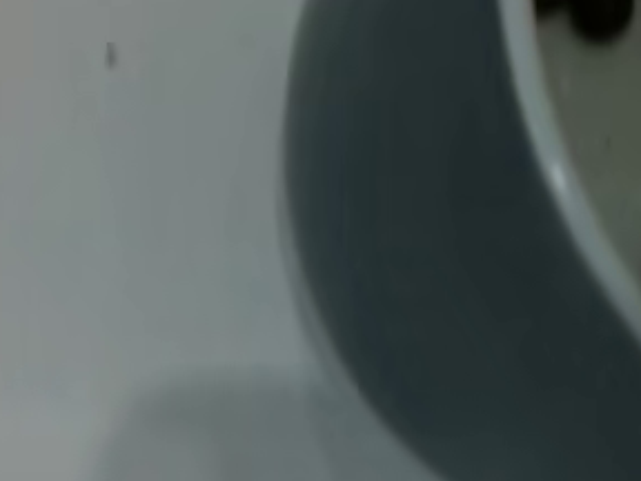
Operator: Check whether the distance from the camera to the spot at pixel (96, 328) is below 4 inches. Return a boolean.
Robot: false
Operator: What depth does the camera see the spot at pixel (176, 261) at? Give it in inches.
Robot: 7 inches
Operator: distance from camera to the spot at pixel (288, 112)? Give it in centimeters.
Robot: 17 centimeters
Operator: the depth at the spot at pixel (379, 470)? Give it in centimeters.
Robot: 17 centimeters
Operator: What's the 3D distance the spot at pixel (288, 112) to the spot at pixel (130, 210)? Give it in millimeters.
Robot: 23 millimeters
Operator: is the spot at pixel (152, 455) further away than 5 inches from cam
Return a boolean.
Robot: true
